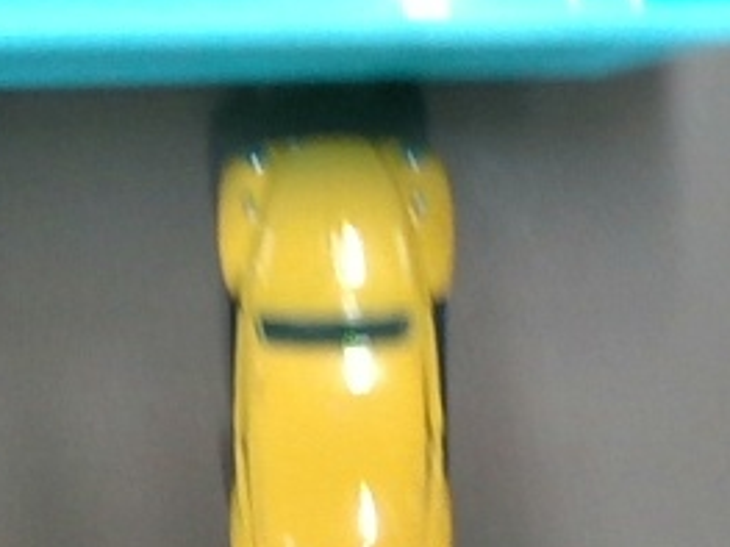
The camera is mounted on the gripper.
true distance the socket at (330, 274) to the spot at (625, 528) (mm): not in view
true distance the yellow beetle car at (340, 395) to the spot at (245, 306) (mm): 27
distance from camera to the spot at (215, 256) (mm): 241
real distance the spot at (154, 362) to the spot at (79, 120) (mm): 55
